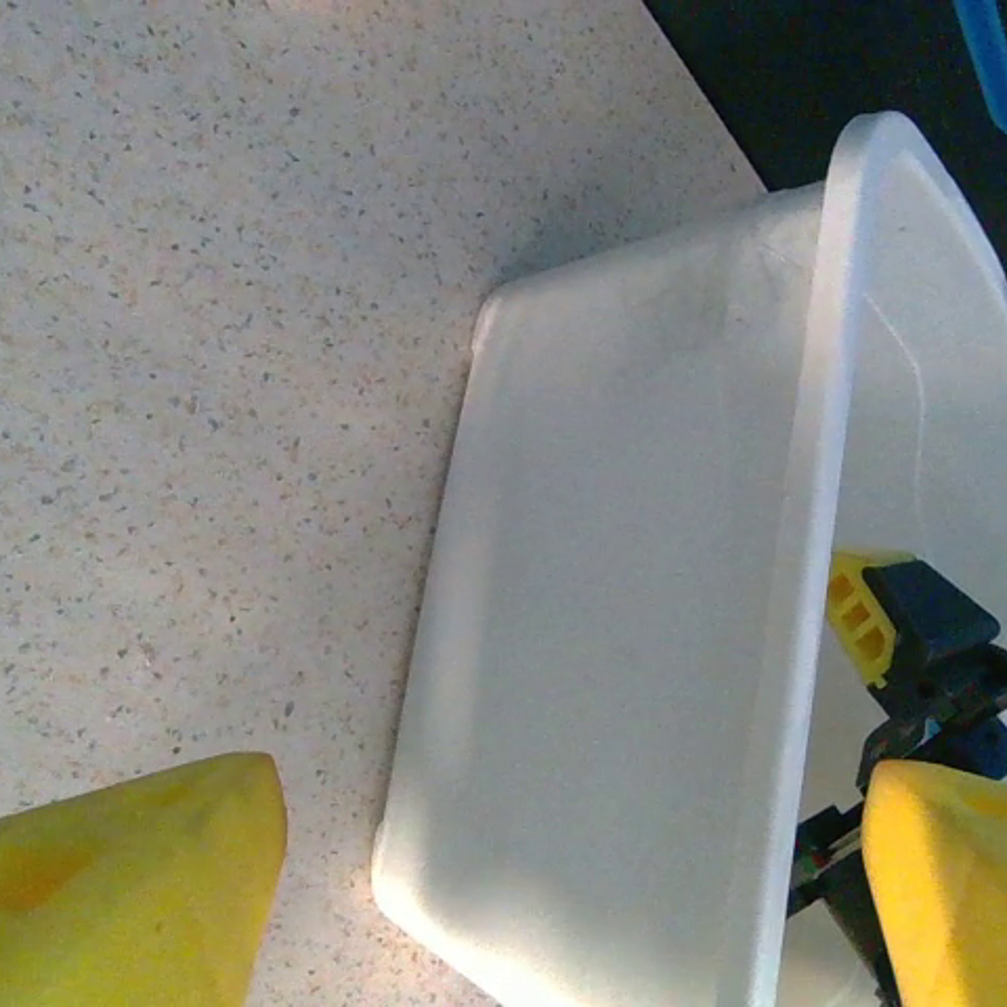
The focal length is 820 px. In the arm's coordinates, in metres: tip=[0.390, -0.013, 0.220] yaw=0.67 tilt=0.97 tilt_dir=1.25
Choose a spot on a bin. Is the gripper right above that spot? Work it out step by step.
Bin: at (624, 666)
Going straight down, the gripper lands at: (2, 621)
Offset right in the image ≈ 0.135 m
Offset up in the image ≈ -0.016 m
Image right, in the arm's axes = (cos(yaw), sin(yaw)) = (cos(0.67), sin(0.67)) = (0.784, 0.621)
Image up, in the arm's axes = (-sin(yaw), cos(yaw)) = (-0.621, 0.784)
Move = offset right · image right + offset up · image up = 0.135 · (0.784, 0.621) + (-0.016) · (-0.621, 0.784) = (0.116, 0.071) m
Goal = tip + move = (0.390, -0.013) + (0.116, 0.071) = (0.506, 0.058) m
Distance to move = √(0.116² + 0.071²) = 0.136 m
Lined up (within 0.02 m)? 0.136 ≥ 0.02, so no
